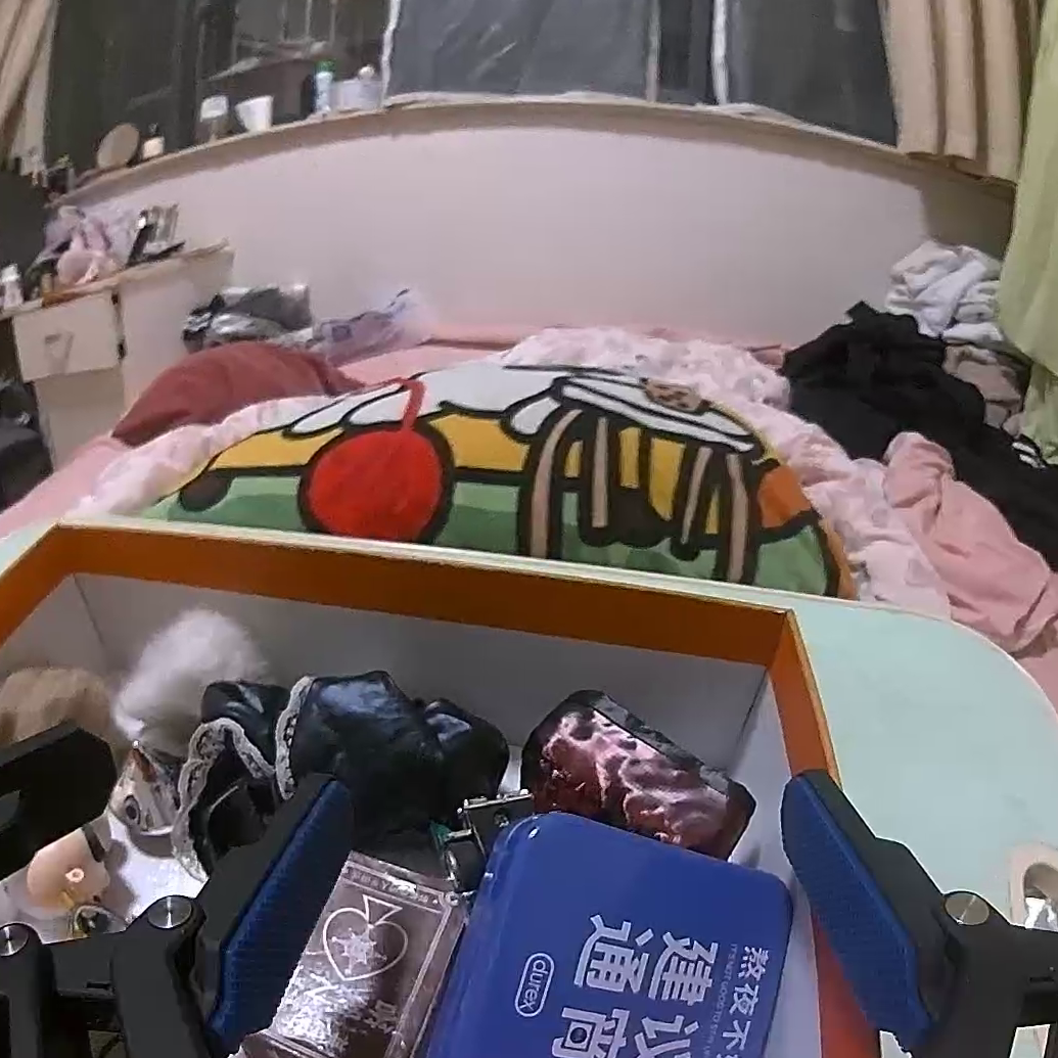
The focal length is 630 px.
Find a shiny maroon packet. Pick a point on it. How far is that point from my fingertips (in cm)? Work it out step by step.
Where the fingertips would meet: at (566, 782), depth ≈ 12.9 cm
Shiny maroon packet: at (627, 776), depth ≈ 14.9 cm
Forward = object depth − fingertip depth = 14.9 − 12.9 = 2.0 cm
Right of the fingertips ≈ 1.5 cm
Down from the fingertips ≈ 0.4 cm
Distance = √(forward² + right² + down²) = √(2.0² + 1.5² + 0.4²) = 2.5 cm
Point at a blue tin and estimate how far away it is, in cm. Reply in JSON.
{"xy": [616, 980], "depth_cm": 10.4}
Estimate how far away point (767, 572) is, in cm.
32.1
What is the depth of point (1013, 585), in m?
0.62
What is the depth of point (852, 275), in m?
1.24
